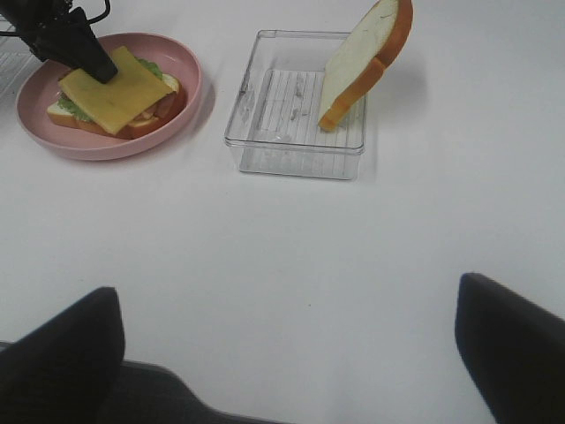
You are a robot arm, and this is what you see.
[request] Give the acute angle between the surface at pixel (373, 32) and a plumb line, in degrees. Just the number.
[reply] 33
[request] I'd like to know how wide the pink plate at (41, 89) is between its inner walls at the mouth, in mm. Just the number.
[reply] 194
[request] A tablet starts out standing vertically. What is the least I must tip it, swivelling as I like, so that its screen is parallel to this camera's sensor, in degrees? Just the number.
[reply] 54
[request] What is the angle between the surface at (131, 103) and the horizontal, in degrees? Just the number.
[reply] 5
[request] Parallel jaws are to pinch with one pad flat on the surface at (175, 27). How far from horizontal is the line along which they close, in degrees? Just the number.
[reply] 90
